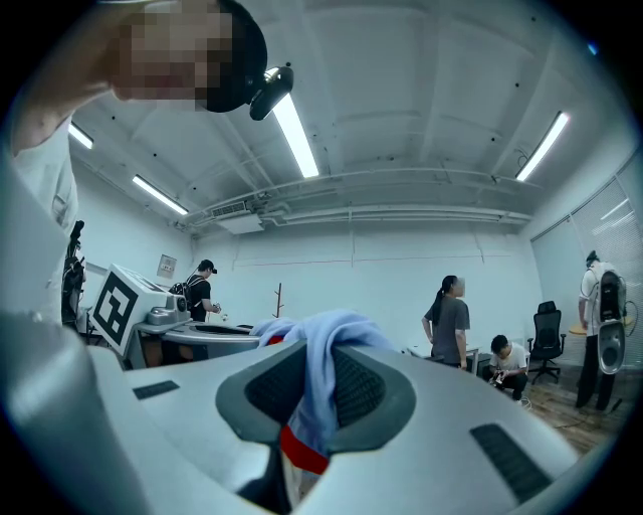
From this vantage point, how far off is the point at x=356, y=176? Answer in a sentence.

Seen from the camera, the point at x=356, y=176 lies at a depth of 2.373 meters.

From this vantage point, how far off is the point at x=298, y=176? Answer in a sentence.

Seen from the camera, the point at x=298, y=176 lies at a depth of 2.438 meters.

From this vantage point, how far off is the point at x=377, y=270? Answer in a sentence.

Seen from the camera, the point at x=377, y=270 lies at a depth of 2.288 meters.

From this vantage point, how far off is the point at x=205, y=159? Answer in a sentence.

Seen from the camera, the point at x=205, y=159 lies at a depth of 1.793 meters.

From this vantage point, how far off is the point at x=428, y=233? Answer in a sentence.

Seen from the camera, the point at x=428, y=233 lies at a depth of 2.249 meters.

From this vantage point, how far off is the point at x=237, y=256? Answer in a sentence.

Seen from the camera, the point at x=237, y=256 lies at a depth of 3.035 meters.

